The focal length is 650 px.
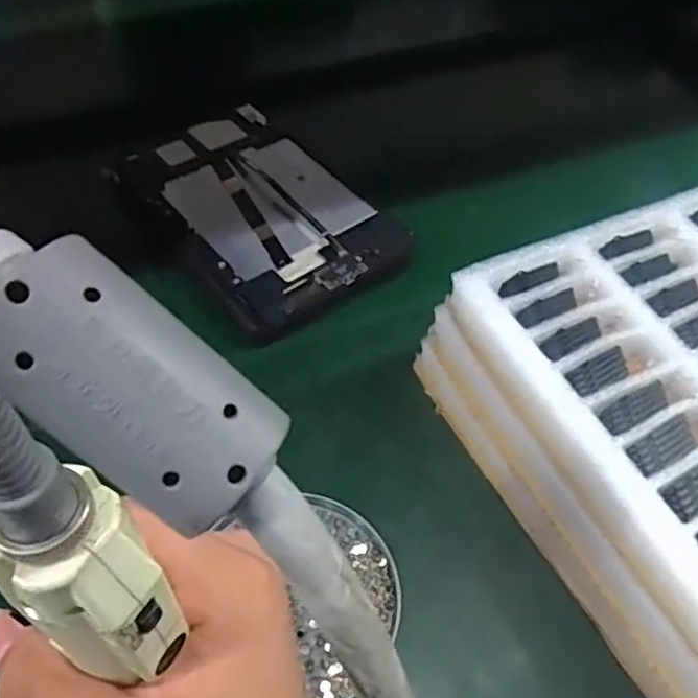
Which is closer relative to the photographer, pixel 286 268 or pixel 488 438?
pixel 488 438

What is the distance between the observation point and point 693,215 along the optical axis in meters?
0.44

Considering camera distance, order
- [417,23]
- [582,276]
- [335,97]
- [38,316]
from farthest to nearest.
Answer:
[417,23]
[335,97]
[582,276]
[38,316]

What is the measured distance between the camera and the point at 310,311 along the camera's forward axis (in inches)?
18.55

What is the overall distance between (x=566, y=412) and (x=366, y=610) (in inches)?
10.55

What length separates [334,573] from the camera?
0.283 feet

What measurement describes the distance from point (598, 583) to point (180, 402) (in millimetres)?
326

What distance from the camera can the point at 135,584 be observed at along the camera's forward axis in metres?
0.15

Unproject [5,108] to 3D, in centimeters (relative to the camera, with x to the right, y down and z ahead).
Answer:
(-34.6, -24.3, 65.7)

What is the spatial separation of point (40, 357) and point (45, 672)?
0.16 m

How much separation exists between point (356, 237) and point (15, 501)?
0.41 meters

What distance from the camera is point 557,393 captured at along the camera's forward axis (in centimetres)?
34.2

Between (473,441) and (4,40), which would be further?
(4,40)

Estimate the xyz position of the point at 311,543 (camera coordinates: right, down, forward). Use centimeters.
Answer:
(-0.5, 2.6, 8.5)

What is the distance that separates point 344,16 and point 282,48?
10.4 centimetres

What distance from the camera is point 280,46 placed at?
0.91 m

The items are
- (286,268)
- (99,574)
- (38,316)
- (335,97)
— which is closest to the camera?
(38,316)

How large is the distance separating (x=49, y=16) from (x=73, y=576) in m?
0.74

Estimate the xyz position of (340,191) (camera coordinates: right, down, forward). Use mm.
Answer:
(-8, -133, 549)

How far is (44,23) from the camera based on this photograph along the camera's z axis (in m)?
0.69

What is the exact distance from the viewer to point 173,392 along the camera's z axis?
0.07m

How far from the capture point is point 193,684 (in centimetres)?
19.8

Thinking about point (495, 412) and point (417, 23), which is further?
point (417, 23)
